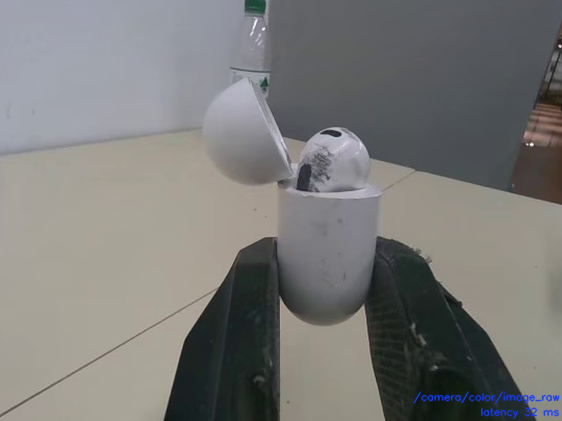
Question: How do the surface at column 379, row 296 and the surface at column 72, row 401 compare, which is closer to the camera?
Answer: surface at column 379, row 296

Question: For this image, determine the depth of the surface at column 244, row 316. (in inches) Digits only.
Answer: 2.6

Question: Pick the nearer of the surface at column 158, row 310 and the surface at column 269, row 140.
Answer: surface at column 269, row 140

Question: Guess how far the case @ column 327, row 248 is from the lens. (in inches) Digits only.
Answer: 3.0

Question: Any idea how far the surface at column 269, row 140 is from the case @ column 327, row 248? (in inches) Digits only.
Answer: 0.9

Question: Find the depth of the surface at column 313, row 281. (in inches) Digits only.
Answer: 3.1

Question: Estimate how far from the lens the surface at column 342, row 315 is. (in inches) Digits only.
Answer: 3.2

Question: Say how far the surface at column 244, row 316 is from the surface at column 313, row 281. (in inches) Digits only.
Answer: 0.7

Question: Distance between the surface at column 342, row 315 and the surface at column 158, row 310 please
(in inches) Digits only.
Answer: 8.3

